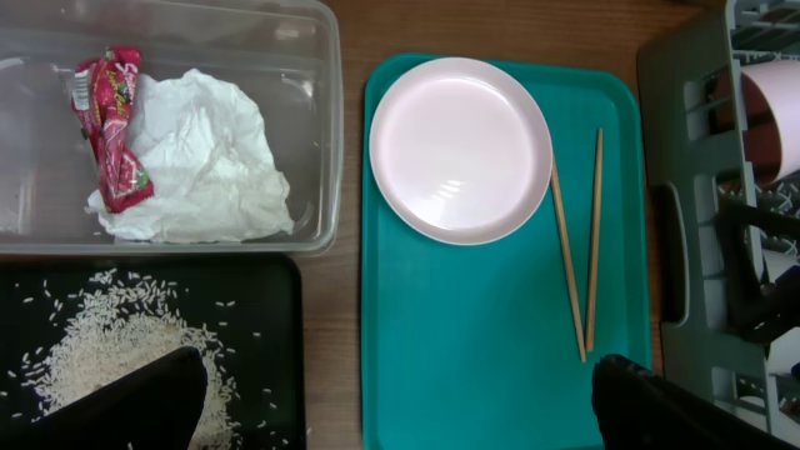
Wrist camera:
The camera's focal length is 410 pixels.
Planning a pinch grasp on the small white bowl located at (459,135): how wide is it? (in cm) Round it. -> 19 cm
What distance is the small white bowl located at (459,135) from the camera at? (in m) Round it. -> 0.42 m
